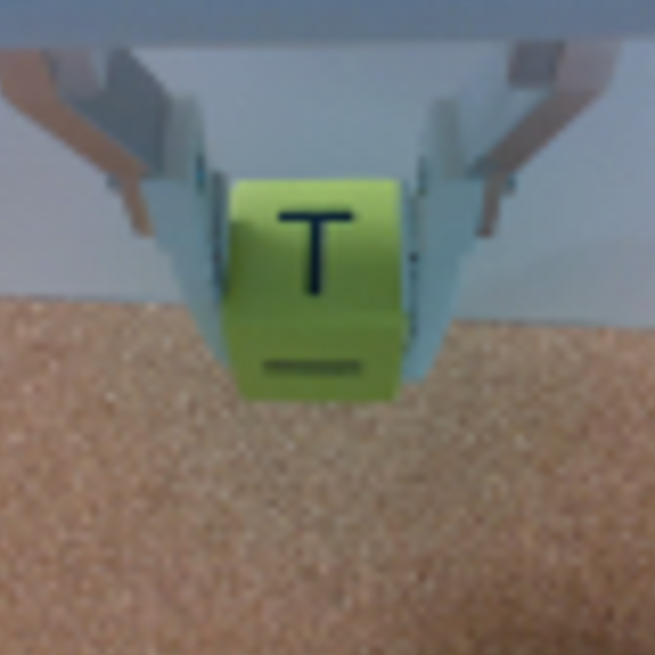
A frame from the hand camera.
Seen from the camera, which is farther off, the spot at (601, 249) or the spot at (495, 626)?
the spot at (601, 249)
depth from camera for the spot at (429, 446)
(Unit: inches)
15.8 inches
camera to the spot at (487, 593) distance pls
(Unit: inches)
14.0 inches
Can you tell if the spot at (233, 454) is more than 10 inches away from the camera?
yes
